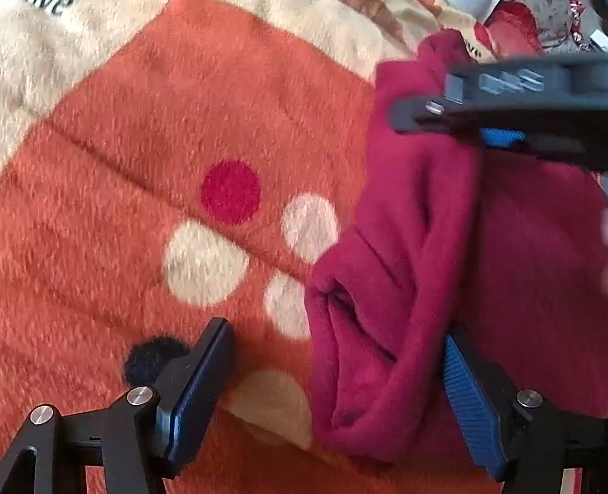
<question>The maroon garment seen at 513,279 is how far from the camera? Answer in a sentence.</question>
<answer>It's 14.7 cm away.</answer>
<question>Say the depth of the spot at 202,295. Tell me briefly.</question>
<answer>Looks like 12.9 cm.</answer>
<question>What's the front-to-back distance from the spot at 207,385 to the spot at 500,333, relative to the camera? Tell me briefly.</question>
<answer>Approximately 4.5 cm.</answer>
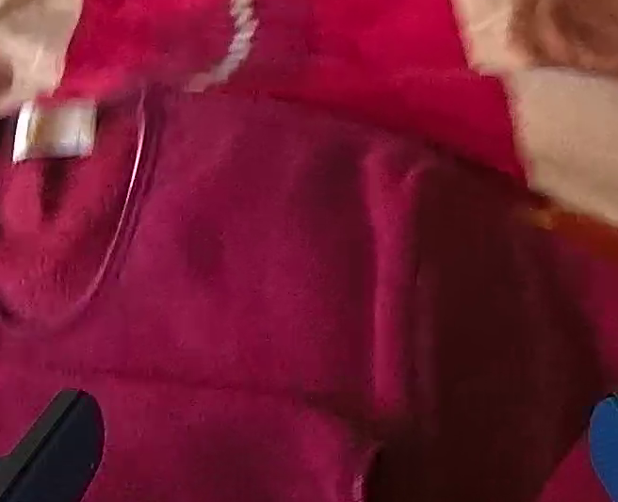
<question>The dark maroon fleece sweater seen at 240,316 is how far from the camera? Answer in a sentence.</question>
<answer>It's 18.2 cm away.</answer>
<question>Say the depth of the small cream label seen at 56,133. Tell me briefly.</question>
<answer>Looks like 22.1 cm.</answer>
